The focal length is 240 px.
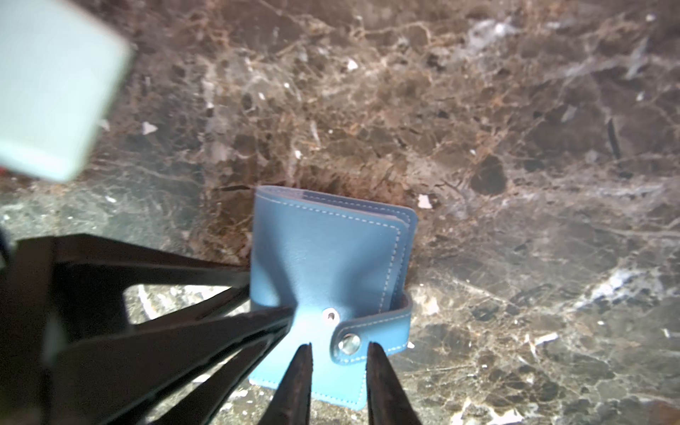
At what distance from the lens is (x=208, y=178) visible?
0.13m

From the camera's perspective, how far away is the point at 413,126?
110 millimetres

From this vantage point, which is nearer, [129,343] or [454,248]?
[129,343]

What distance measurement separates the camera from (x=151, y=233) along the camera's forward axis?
0.475 feet

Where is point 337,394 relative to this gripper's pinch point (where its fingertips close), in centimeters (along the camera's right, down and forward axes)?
(0.1, 3.9, 3.8)

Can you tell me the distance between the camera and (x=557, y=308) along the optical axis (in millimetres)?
122

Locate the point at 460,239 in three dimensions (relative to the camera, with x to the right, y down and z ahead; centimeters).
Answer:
(6.2, 0.9, 12.0)

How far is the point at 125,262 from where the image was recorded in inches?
3.61

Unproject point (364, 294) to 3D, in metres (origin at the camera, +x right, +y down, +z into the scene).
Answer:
(0.013, 0.032, 0.113)

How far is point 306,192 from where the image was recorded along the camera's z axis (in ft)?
0.38

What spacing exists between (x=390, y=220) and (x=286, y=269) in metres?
0.05

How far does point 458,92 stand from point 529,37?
0.03m

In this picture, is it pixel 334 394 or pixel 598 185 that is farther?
pixel 334 394

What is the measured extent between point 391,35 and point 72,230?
21.5 centimetres

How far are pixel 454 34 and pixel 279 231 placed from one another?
0.11 meters

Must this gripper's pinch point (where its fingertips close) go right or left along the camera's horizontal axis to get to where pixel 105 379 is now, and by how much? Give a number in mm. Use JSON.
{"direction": "left", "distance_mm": 55}

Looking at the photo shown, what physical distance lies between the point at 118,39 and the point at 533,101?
0.644 ft

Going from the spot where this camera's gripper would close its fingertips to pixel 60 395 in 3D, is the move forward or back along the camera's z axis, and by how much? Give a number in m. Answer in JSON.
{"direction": "back", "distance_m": 0.044}

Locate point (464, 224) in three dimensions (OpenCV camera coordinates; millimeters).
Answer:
(63, 2, 118)

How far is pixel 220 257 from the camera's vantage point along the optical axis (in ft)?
0.47

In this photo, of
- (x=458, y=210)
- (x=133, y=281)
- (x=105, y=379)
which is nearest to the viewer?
(x=105, y=379)

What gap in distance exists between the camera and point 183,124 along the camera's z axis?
12.5cm

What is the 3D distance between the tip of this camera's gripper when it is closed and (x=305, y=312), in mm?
30

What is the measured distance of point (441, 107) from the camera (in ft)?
0.35

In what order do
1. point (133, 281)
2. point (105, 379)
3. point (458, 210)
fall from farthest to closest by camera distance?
point (458, 210) > point (133, 281) > point (105, 379)

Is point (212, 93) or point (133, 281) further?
point (212, 93)

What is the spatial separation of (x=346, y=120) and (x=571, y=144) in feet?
0.32
